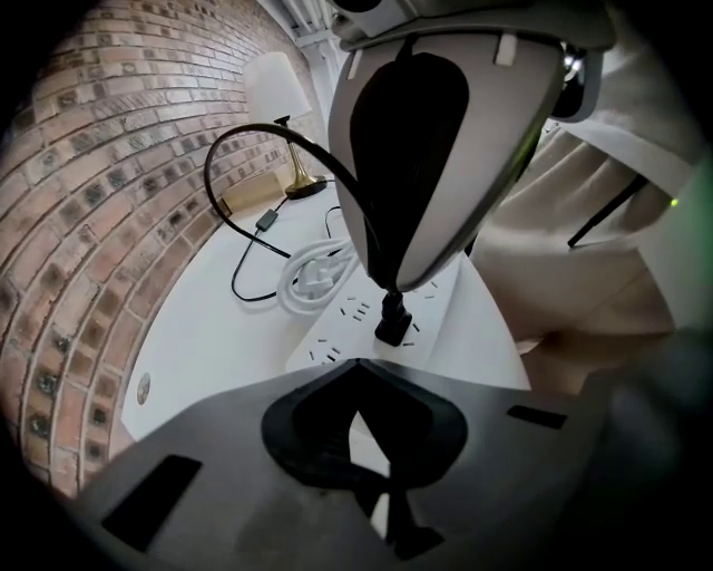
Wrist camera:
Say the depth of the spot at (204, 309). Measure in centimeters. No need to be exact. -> 22 centimeters
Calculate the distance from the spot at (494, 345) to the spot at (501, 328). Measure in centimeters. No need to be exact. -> 2 centimeters
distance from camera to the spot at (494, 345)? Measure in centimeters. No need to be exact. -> 12 centimeters
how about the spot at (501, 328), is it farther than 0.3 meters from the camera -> No
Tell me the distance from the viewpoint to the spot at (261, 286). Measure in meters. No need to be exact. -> 0.23 meters
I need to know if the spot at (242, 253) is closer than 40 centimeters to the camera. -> Yes
